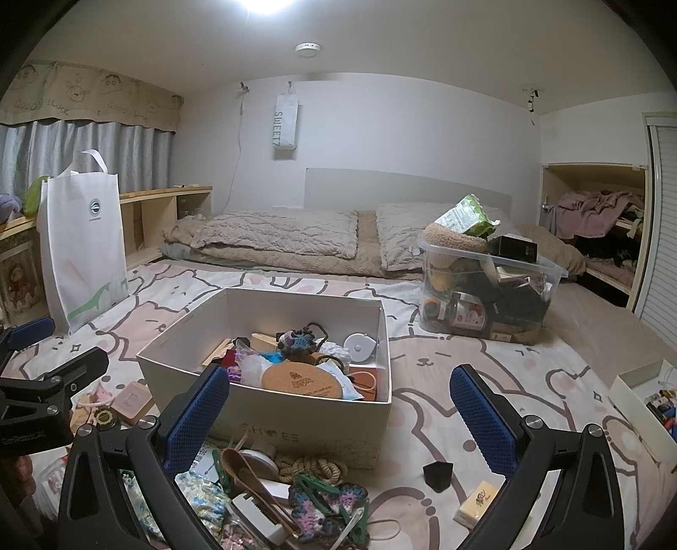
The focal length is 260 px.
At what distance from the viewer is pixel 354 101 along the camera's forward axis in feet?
3.561

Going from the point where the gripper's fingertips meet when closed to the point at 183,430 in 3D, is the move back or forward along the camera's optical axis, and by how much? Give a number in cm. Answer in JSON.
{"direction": "back", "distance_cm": 6.3}

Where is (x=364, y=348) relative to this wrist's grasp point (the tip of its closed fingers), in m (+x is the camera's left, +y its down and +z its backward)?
(-0.042, 0.068, -0.335)

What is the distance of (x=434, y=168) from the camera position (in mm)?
1199

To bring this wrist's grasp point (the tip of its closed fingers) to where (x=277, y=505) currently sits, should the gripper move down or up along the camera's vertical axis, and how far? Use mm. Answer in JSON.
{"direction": "down", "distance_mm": 146}

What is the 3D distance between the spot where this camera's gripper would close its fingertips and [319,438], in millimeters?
162

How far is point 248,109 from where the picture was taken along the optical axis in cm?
111.7

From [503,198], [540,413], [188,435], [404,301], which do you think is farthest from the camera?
[503,198]

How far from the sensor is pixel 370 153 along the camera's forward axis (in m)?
1.195

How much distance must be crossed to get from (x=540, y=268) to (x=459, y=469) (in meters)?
0.448

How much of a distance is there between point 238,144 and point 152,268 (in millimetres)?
843

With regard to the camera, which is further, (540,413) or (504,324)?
(504,324)

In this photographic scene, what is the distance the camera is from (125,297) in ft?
1.893

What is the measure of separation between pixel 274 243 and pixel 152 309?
52.4cm

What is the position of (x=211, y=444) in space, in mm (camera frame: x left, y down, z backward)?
(156, 184, -246)

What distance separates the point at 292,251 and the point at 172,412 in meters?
0.914

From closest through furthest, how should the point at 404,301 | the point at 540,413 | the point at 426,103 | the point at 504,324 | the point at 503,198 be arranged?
the point at 540,413 < the point at 504,324 < the point at 404,301 < the point at 426,103 < the point at 503,198

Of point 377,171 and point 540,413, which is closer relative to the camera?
point 540,413

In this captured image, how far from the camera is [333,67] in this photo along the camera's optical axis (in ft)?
3.172

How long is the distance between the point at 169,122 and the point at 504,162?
6.436 feet

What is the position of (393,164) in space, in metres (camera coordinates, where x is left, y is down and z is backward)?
(-0.267, -0.648, -1.208)

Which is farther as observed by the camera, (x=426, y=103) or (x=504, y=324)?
(x=426, y=103)

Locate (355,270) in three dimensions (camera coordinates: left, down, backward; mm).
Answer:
(-51, -73, -940)

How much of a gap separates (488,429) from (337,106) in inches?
56.60

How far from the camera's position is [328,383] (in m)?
0.307

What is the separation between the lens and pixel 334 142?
3.877 ft

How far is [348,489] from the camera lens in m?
0.211
